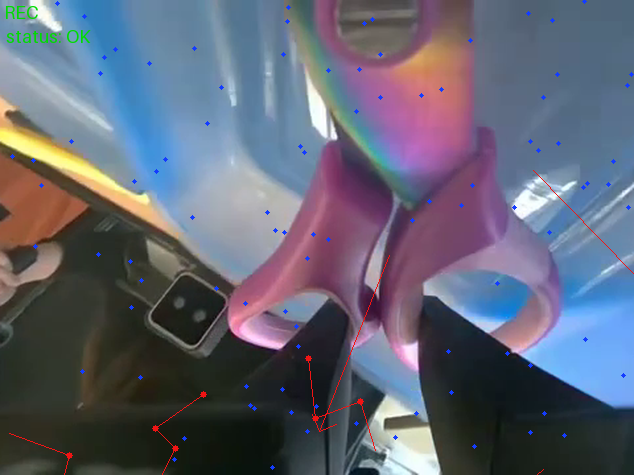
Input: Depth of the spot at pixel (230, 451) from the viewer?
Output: Approximately 3.7 centimeters.
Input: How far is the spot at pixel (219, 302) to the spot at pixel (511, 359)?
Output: Around 25.8 centimeters, point to point.
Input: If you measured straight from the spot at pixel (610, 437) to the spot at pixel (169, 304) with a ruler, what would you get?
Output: About 29.8 centimeters apart.
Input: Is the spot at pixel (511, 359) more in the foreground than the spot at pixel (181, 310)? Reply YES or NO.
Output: YES.
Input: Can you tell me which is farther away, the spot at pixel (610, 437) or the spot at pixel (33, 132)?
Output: The spot at pixel (33, 132) is more distant.
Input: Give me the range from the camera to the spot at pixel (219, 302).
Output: 30.2 centimeters, roughly.
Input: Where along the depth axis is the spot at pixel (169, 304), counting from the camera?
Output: Close to 30.3 centimeters.
